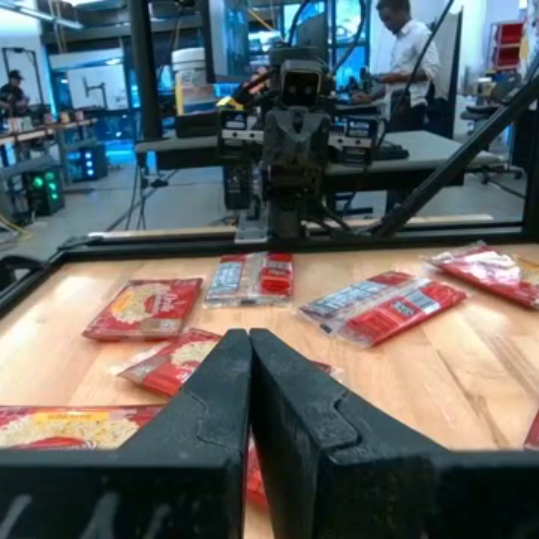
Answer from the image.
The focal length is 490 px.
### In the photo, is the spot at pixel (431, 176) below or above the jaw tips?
The spot at pixel (431, 176) appears above the jaw tips in the photo.

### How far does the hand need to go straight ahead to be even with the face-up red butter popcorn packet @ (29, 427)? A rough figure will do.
210 mm from the fingertips.

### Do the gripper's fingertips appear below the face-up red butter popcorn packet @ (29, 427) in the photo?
No.

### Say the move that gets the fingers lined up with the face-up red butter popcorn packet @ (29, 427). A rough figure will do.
147 mm to the left and 180 mm down in the tool frame.

